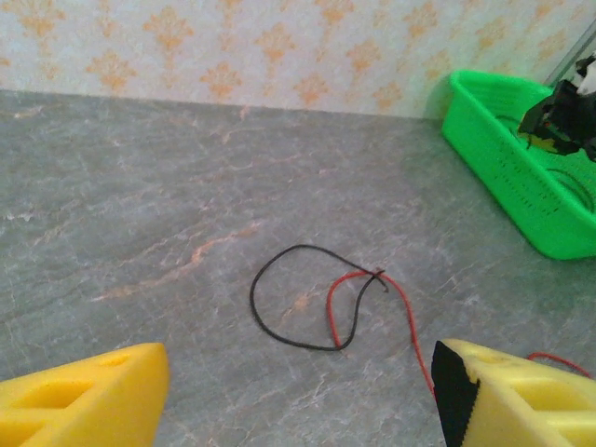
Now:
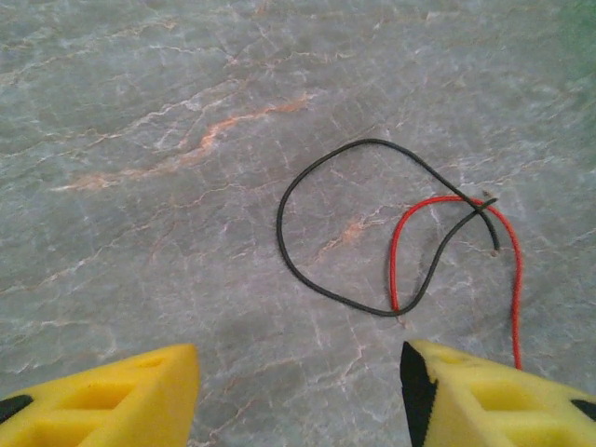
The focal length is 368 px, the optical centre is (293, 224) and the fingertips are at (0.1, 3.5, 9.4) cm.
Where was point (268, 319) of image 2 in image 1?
[256, 366]
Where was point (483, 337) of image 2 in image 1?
[399, 356]
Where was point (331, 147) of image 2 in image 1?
[277, 252]
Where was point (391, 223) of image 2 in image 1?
[324, 293]
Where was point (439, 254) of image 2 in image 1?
[357, 307]
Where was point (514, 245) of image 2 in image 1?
[403, 297]
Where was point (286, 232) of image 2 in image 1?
[258, 308]
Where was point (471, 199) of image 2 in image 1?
[370, 272]
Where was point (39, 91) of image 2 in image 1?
[75, 238]
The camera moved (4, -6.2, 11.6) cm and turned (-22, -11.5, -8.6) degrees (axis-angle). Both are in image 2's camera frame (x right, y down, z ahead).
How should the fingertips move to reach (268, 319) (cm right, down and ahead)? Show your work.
Match in image 1: (256, 366)
Lens distortion: small
Without the rotation = (256, 366) rotated by (22, 11.5, 8.6) degrees = (322, 217)
Parallax in y = 217 - 319 = -102 px
Pixels from centre = 217 - 224 = -7 px
Depth = (focal length * move down - pixels from centre * move ahead) / parallax = (368 * (-6.2) - (-7) * 11.6) / (-102) = (-2281.6 - (-81.2)) / (-102) = -2200.4 / (-102) = 21.6 cm
Right of the camera = (x - centre x) * depth / focal length = (268 - 293) * 21.6 / 368 = -1.5 cm
Down from the camera = (y - centre y) * depth / focal length = (319 - 224) * 21.6 / 368 = 5.6 cm
Offset = (right, down, depth) - fingertips = (-1.5, 5.6, 21.6) - (0.1, 3.5, 9.4) = (-1.6, 2.1, 12.2) cm
Is that point where the fingertips would close? no
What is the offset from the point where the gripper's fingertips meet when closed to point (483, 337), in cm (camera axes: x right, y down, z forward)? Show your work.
Match in image 1: (399, 356)
Lens distortion: small
Without the rotation = (399, 356) rotated by (22, 11.5, 8.6) degrees = (464, 233)
Parallax in y = 233 - 337 = -104 px
Pixels from centre = 233 - 224 = 9 px
Depth = (focal length * move down - pixels from centre * move ahead) / parallax = (368 * (-6.2) - 9 * 11.6) / (-104) = (-2281.6 - 104.4) / (-104) = -2386 / (-104) = 22.9 cm
Right of the camera ~ 12.0 cm
Down from the camera ~ 7.1 cm
Offset = (right, down, depth) - fingertips = (12.0, 7.1, 22.9) - (0.1, 3.5, 9.4) = (11.9, 3.6, 13.5) cm
Is that point where the fingertips would close? no
